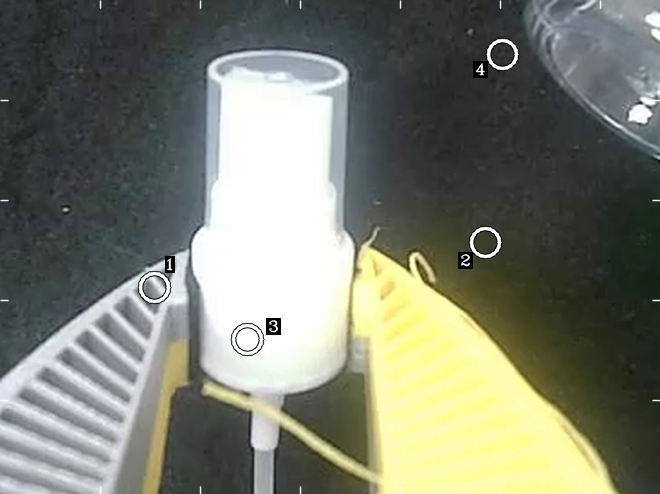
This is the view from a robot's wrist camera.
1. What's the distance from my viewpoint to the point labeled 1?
120mm
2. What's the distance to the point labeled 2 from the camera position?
148mm
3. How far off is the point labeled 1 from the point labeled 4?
74mm
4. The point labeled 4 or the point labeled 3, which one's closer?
the point labeled 3
